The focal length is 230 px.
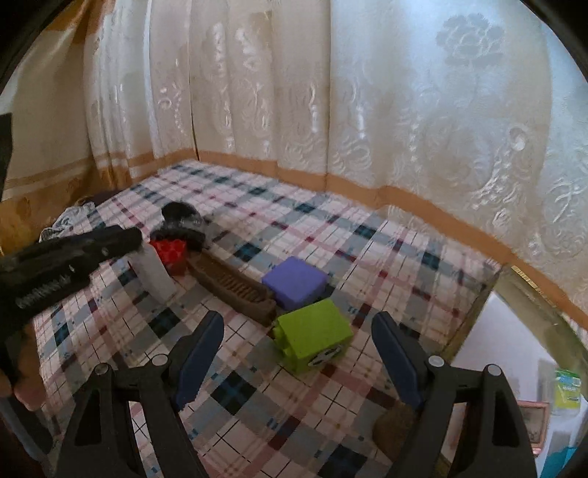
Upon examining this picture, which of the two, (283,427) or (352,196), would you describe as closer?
(283,427)

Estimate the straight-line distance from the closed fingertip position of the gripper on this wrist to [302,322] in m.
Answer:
0.008

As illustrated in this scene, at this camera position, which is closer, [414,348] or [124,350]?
[414,348]

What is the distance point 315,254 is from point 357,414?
152 mm

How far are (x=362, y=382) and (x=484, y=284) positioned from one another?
0.194 metres

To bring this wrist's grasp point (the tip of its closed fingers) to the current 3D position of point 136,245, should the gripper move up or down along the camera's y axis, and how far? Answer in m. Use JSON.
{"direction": "up", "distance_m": 0.042}

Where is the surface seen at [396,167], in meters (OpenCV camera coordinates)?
(0.132, -0.113, 0.264)

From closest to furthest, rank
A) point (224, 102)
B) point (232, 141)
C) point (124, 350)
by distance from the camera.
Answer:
point (124, 350)
point (224, 102)
point (232, 141)

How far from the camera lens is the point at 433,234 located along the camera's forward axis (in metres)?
0.260

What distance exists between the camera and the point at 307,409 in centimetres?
11.7

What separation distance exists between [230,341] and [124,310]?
11.2 centimetres

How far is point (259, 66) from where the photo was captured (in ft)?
0.816

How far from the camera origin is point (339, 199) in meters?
0.313

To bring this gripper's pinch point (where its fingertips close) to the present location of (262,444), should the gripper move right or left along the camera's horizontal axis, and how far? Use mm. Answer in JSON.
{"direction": "left", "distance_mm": 22}

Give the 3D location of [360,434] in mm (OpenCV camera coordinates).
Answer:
(40, 113, 102)

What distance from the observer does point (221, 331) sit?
0.104 metres

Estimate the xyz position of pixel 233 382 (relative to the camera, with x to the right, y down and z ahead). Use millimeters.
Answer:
(-42, 86, 128)

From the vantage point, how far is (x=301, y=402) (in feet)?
0.396

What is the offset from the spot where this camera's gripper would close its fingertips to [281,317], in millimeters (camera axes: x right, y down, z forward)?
(-10, 3, 7)

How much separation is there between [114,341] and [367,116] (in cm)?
34.4

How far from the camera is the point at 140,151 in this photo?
49.6 cm

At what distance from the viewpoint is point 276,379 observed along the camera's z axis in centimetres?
13.2

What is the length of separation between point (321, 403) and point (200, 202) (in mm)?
292

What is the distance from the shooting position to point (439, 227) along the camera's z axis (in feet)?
0.850

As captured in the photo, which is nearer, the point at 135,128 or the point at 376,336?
the point at 376,336

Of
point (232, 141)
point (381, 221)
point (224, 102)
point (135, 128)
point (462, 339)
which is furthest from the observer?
point (135, 128)

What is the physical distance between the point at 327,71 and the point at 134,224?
0.326 m
